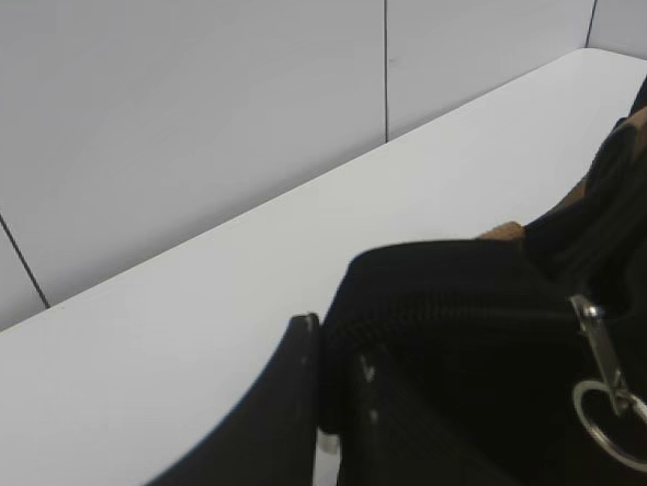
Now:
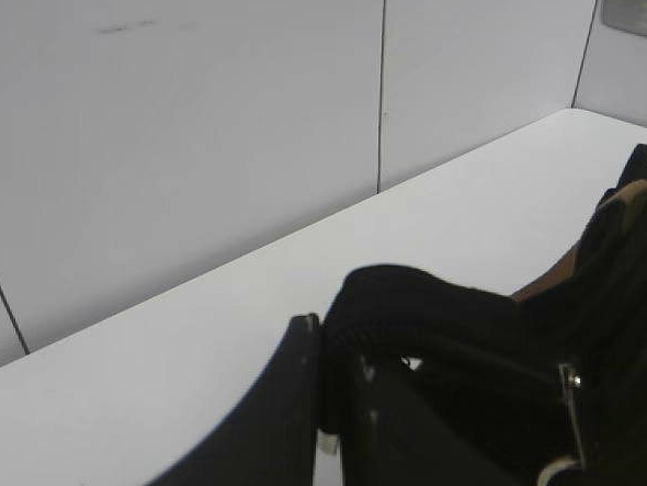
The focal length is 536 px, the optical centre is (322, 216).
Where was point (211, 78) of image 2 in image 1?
[209, 26]
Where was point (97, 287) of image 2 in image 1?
[108, 241]
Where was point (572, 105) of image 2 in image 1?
[586, 45]
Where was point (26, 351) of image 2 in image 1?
[44, 303]
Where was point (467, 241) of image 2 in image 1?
[475, 186]
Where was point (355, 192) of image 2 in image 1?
[362, 141]
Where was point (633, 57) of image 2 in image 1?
out of view
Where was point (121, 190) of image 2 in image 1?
[126, 143]
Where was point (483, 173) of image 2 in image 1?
[492, 118]
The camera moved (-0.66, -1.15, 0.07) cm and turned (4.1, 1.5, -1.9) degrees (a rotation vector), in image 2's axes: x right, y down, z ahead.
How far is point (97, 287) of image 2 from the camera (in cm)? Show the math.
Same point in image 1: (108, 241)
Lens distortion: small
Corrected for the turn = (108, 241) rotated by (-4.1, -1.5, 1.9) degrees = (89, 273)
Disparity in y = 273 - 287 = -14 px
Pixels from centre = 273 - 216 = 57 px
Depth = (focal length × move down - pixels from centre × move ahead) / disparity = (536 × (-1.15) - 57 × 0.07) / (-14) = (-616.4 - 3.99) / (-14) = -620.39 / (-14) = 44.3 cm
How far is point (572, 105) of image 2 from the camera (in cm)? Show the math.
Same point in image 1: (586, 45)
Lens distortion: small
Corrected for the turn = (586, 45) rotated by (-4.1, -1.5, 1.9) degrees = (569, 96)
Disparity in y = 96 - 105 = -9 px, too small to triangulate
Depth by eye ≈ 81.0 cm
